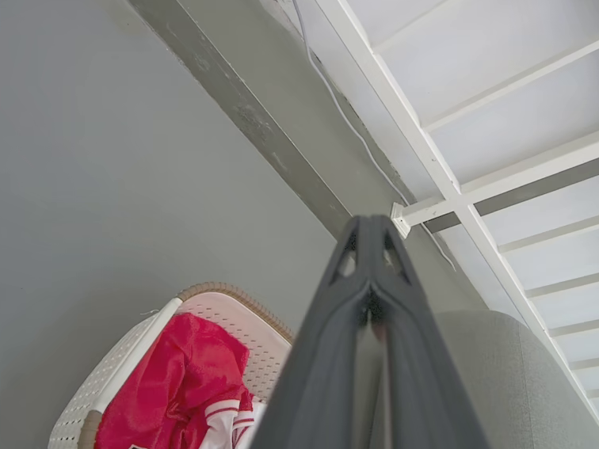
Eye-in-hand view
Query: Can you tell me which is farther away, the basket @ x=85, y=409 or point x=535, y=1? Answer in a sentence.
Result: My answer is point x=535, y=1.
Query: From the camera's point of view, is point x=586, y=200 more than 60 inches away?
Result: No
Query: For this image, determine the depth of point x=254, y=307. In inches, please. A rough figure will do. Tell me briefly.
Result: About 18 inches from the camera.
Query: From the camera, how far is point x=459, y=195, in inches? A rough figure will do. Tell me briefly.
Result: Estimated at 33 inches.
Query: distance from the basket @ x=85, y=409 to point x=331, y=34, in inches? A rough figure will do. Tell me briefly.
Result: Somewhere around 34 inches.
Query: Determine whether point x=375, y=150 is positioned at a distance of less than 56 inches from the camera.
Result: Yes
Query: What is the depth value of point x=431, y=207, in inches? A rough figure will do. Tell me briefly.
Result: 35 inches or so.
